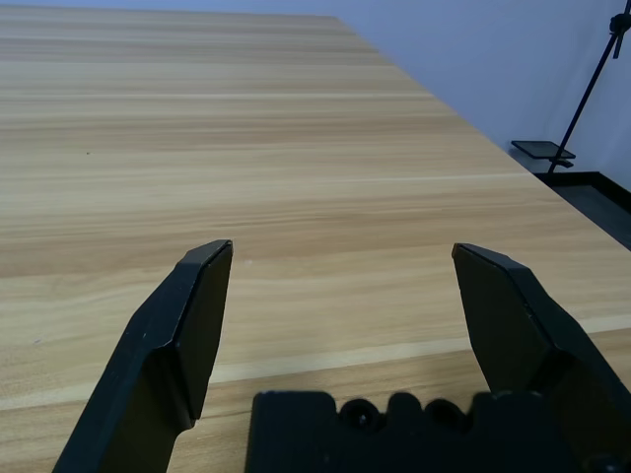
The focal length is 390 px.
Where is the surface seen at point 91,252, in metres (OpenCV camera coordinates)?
(-0.131, 0.011, 0.233)

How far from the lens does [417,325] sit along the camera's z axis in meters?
0.192

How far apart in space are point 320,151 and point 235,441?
0.831 ft

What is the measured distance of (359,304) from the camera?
20.3 centimetres

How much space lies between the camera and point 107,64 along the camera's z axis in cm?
53.0

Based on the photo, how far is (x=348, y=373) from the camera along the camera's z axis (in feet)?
0.557

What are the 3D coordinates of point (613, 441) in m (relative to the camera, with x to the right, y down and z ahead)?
(0.052, 0.036, 0.067)

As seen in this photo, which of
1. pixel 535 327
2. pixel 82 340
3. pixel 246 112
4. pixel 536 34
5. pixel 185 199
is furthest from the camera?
pixel 536 34

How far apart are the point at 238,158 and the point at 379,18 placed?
28.10 inches

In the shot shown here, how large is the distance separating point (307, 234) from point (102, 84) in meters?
0.384

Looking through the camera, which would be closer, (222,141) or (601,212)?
(222,141)

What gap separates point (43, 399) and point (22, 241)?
0.123m

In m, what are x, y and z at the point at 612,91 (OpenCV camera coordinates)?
(0.864, -0.409, 1.102)

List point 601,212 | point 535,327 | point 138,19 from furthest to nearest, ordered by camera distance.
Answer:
point 601,212 > point 138,19 > point 535,327

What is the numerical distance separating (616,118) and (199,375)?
1.439 metres

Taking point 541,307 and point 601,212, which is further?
point 601,212

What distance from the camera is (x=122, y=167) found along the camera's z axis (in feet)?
1.042

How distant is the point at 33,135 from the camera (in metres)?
0.360

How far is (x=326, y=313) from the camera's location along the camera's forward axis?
0.198 meters

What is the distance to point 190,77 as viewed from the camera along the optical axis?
1.683ft

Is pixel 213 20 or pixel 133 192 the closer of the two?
pixel 133 192

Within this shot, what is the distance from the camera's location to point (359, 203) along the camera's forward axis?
0.913 ft

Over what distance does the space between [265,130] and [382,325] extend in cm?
25.1
